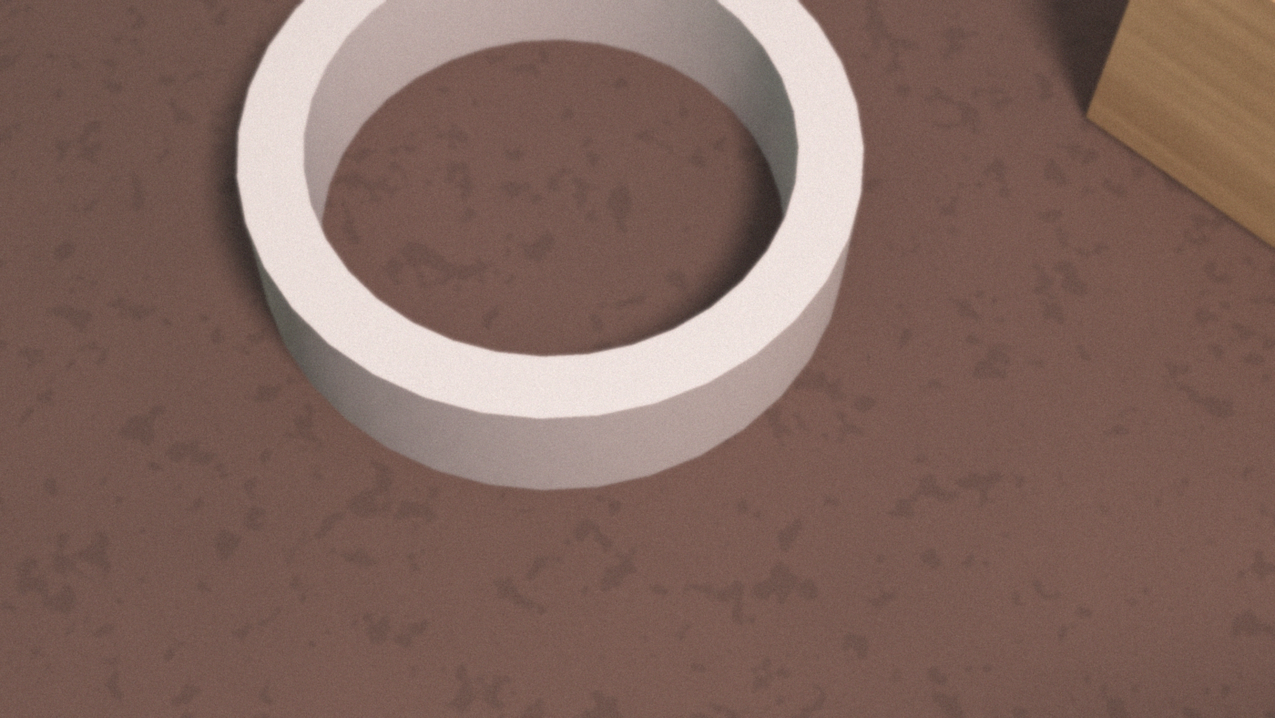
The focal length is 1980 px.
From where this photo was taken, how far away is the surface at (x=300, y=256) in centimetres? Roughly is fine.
29 cm
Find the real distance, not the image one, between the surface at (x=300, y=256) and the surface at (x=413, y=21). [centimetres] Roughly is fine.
5 cm
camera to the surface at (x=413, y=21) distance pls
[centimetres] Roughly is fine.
33 cm
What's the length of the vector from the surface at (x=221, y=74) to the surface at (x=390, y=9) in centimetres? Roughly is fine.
4 cm
